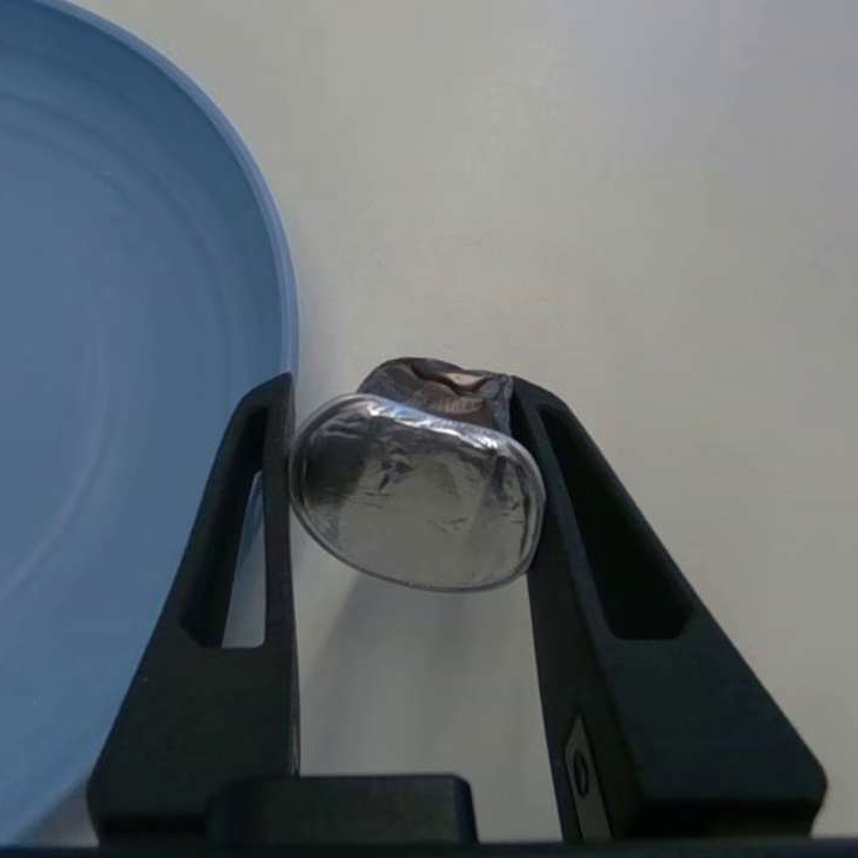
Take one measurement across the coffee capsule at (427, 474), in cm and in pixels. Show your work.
Physical size ≈ 3.3 cm
Endpoints: (290, 474), (540, 474)
Size in the image = 540 − 290 = 250 px
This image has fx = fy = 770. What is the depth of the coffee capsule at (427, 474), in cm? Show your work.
Distance from the camera = focal length × physical size ÷ size in the image = 770 × 3.3 ÷ 250 = 10.2 cm
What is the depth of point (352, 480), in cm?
10.2
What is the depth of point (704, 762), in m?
0.065
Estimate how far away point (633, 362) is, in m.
0.169
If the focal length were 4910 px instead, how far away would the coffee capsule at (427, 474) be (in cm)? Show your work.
Distance from the camera = focal length × physical size ÷ size in the image = 4910 × 3.3 ÷ 250 = 64.8 cm
